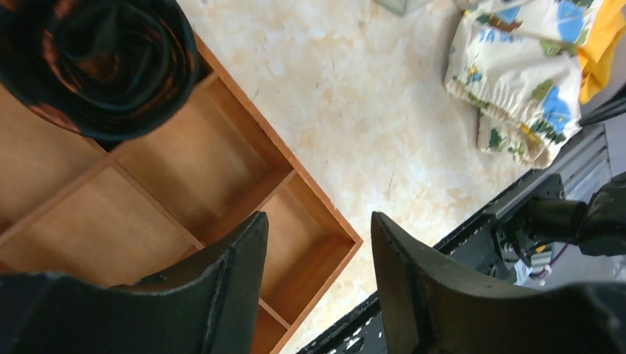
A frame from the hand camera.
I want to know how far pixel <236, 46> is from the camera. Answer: 26.0 cm
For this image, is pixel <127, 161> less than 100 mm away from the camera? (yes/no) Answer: no
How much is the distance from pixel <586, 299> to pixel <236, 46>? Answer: 27.3 cm
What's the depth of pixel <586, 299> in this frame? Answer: 3.3 cm
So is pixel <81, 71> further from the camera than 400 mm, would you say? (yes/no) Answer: no
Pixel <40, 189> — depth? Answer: 19.4 cm
